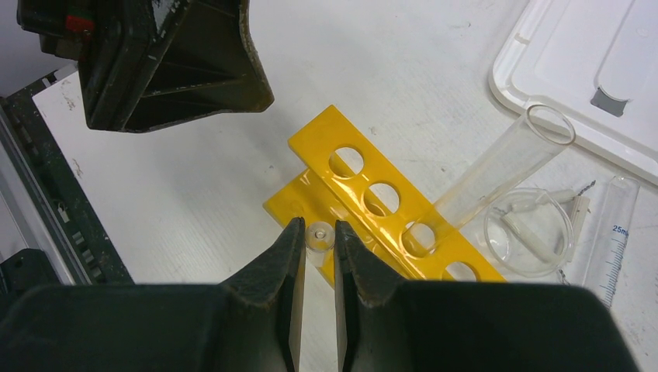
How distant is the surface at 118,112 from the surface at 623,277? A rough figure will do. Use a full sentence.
The vector from the surface at 623,277 to the surface at 118,112 has a length of 37 cm.
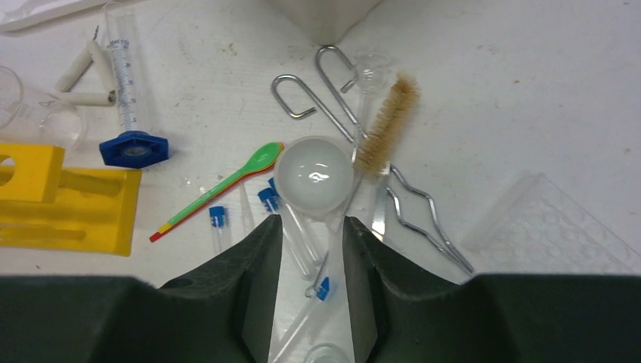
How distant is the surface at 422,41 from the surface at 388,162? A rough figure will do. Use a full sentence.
The vector from the surface at 388,162 to the surface at 422,41 has a length of 12 cm.
